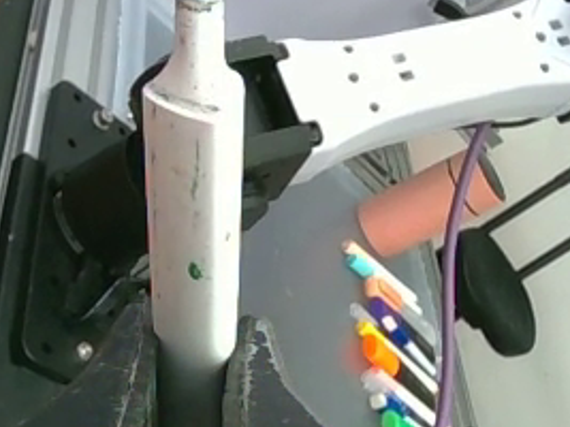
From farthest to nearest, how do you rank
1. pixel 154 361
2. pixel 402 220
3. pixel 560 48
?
pixel 402 220 > pixel 560 48 > pixel 154 361

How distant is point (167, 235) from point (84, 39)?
496mm

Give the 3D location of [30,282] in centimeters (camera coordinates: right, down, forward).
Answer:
(-12.9, 3.5, 41.7)

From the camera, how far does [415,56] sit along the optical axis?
435 millimetres

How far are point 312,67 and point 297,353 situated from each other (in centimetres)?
27.6

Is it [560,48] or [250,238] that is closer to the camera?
[560,48]

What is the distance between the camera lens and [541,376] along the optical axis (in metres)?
2.332

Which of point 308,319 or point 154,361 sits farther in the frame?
point 308,319

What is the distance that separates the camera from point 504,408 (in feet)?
7.643

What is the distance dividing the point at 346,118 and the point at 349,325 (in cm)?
33.8

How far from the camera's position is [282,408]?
100mm

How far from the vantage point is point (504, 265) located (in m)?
2.043

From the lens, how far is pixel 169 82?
0.098 m

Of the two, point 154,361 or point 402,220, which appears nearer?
point 154,361

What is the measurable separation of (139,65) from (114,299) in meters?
0.226

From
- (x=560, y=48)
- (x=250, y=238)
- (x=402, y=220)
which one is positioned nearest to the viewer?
(x=560, y=48)

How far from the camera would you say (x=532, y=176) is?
104.94 inches

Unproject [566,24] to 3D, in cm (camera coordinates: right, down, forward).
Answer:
(15.8, -10.6, 47.2)

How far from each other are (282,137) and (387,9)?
39.4 cm

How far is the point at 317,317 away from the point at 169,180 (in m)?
0.578

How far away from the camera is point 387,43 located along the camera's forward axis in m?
0.434

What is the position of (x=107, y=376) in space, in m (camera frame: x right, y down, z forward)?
(-0.023, 0.021, 0.108)

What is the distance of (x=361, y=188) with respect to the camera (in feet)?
2.906
